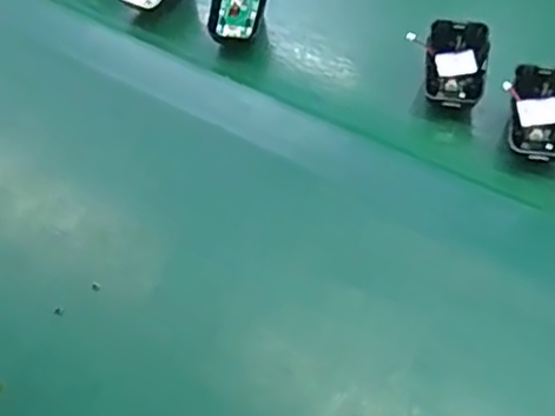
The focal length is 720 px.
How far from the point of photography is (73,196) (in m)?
0.495

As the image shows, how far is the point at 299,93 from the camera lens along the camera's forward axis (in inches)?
22.22

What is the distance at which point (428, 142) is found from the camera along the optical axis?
534 mm

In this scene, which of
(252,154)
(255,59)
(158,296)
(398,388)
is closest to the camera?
(398,388)

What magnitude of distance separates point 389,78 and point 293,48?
8.3 centimetres

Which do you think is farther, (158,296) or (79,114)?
(79,114)

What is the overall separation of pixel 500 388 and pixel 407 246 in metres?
0.103

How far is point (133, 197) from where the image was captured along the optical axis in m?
0.490

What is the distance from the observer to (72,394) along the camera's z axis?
0.406 m

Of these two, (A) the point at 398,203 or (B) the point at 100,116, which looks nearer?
(A) the point at 398,203

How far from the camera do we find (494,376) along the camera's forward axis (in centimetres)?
40.0

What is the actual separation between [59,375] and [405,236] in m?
0.228

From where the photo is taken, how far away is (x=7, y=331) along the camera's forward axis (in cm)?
42.4

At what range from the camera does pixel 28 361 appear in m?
0.416

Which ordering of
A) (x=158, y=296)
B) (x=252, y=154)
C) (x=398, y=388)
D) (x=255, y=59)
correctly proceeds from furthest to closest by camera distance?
1. (x=255, y=59)
2. (x=252, y=154)
3. (x=158, y=296)
4. (x=398, y=388)

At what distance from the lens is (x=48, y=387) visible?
40.7 cm

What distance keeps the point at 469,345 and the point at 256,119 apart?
0.228 metres

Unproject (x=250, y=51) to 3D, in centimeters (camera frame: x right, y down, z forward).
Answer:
(-2.3, -12.9, 60.2)

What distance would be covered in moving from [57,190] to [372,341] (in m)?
0.242

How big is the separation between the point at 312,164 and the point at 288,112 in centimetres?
6.5

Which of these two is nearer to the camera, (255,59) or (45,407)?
(45,407)

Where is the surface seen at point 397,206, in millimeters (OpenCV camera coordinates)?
(78, -1, 476)

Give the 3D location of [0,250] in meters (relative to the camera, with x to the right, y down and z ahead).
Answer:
(-0.179, 0.027, 0.459)
